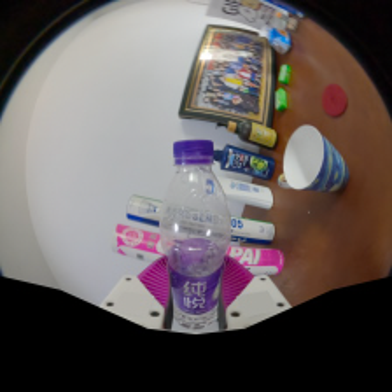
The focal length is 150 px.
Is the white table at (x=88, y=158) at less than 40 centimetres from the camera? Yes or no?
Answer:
no
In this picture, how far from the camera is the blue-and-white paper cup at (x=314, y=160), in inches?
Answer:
roughly 5.6 inches
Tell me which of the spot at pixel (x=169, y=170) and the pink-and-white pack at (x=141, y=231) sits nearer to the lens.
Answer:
the pink-and-white pack at (x=141, y=231)
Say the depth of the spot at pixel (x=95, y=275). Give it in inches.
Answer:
roughly 30.6 inches
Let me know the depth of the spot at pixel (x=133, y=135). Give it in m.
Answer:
roughly 0.573 metres
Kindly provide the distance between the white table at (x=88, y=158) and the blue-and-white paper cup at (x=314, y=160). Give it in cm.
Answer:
roughly 82.0 centimetres
